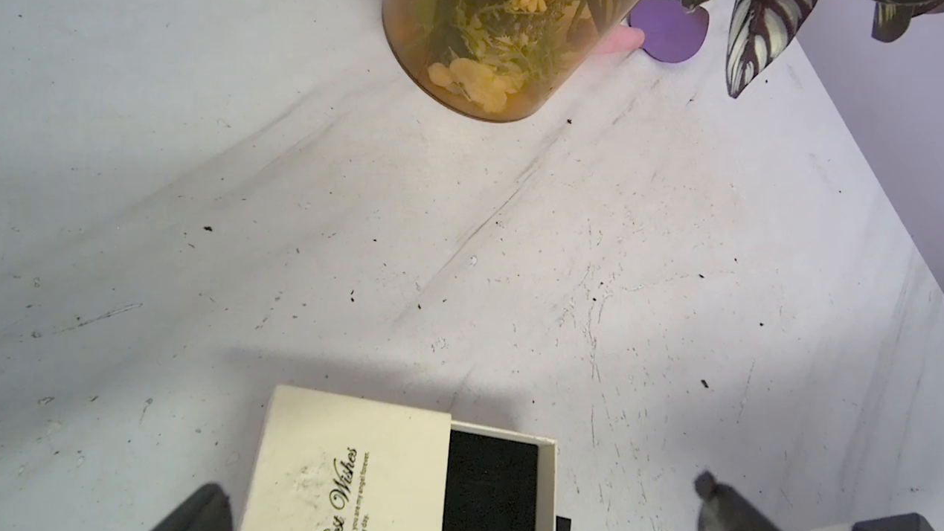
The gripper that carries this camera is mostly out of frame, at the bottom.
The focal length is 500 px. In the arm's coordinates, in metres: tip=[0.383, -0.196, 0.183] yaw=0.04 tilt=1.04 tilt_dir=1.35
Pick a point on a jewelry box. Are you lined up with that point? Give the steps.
Jewelry box: pixel (342, 500)
Going straight down, the gripper lands at: (344, 525)
Error right in the picture ≈ -0.002 m
Error up in the picture ≈ 0.008 m
Picture right, in the arm's axes = (cos(yaw), sin(yaw)) = (cos(0.04), sin(0.04)) = (0.999, 0.040)
Picture up, in the arm's axes = (-sin(yaw), cos(yaw)) = (-0.040, 0.999)
Move = error right · picture right + error up · picture up = -0.002 · (0.999, 0.040) + 0.008 · (-0.040, 0.999) = (-0.002, 0.008) m
Goal = tip + move = (0.383, -0.196) + (-0.002, 0.008) = (0.381, -0.188) m
Length of the move = √((-0.002)² + 0.008²) = 0.008 m
Lined up (within 0.02 m)? 0.008 < 0.02, so yes
